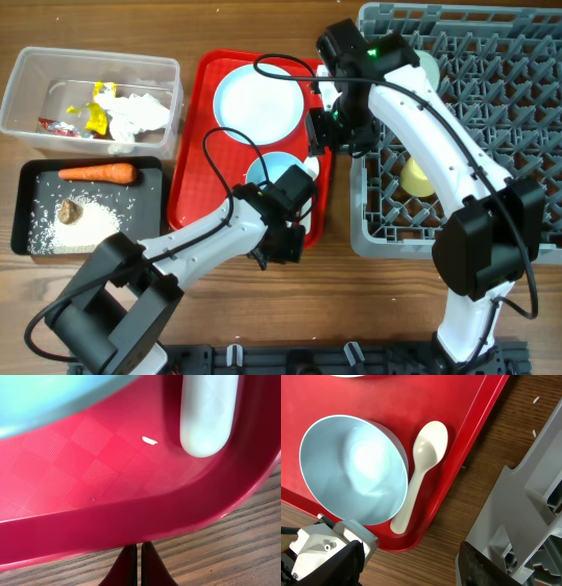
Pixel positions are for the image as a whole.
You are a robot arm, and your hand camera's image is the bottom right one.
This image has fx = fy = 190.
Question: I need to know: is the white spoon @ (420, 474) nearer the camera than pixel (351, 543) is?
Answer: no

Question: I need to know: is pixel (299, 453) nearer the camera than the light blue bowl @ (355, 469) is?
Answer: yes

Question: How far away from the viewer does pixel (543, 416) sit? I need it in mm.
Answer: 175 mm

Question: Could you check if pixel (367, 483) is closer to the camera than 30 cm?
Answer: yes

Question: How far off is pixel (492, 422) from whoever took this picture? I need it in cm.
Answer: 18 cm

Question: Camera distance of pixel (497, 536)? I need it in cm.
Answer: 18 cm

